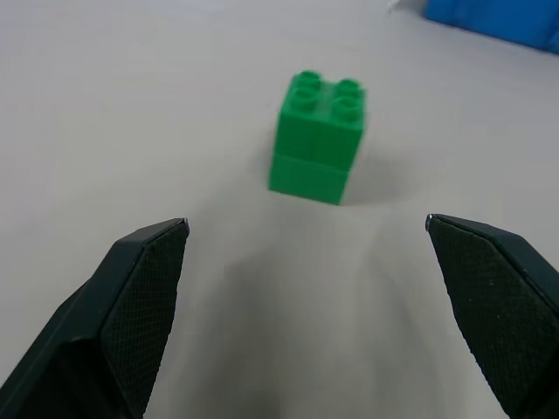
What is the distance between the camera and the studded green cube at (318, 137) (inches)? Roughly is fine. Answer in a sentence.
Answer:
The camera is separated from the studded green cube at (318, 137) by 5 in.
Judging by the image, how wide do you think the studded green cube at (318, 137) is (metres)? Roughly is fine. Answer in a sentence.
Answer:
Measured across, the studded green cube at (318, 137) comes to 0.03 m.
